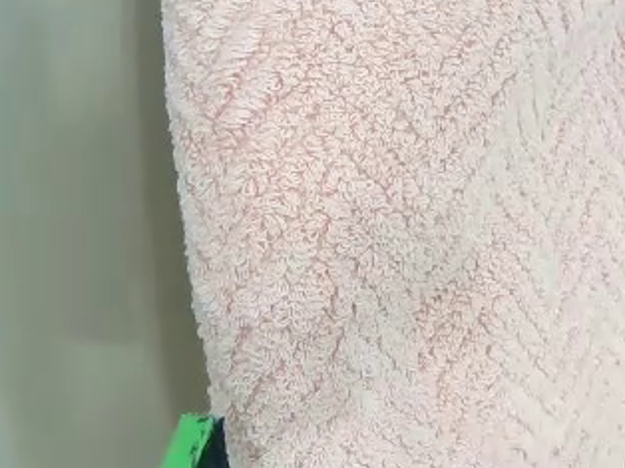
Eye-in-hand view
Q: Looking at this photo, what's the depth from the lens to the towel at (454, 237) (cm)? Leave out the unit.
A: 17.3
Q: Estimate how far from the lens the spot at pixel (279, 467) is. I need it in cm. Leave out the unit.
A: 16.1
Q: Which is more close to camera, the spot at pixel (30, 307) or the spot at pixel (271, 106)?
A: spot at pixel (271, 106)
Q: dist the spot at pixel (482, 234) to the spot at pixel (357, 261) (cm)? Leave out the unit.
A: 3.5
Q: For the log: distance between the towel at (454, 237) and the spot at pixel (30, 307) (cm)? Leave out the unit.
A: 11.3
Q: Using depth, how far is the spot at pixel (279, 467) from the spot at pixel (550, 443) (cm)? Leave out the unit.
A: 7.6
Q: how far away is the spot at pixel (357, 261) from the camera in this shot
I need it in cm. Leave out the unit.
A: 16.4
